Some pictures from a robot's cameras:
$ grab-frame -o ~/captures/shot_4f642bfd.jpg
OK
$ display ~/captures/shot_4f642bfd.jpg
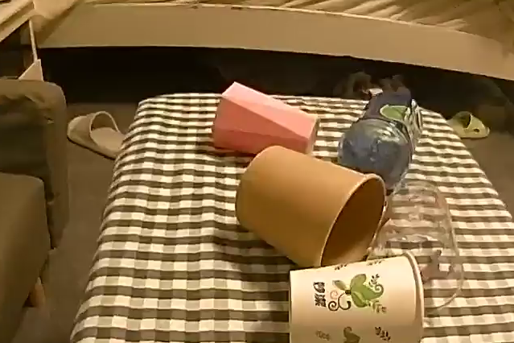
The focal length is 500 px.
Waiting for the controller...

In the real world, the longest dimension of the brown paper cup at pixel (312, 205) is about 4.5 in.
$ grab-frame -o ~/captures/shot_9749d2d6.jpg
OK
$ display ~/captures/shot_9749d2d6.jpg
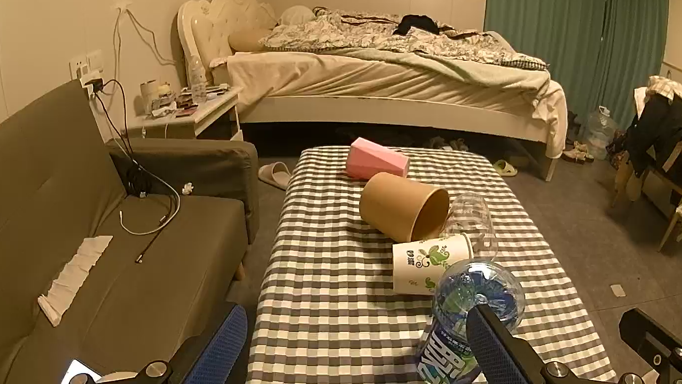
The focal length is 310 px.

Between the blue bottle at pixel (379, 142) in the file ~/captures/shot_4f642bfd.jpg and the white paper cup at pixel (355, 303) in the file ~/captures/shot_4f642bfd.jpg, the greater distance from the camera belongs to the blue bottle.
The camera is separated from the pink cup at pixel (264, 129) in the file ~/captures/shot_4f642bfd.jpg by 18.4 in.
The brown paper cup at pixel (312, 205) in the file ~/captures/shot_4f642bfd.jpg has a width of 3.0 in.
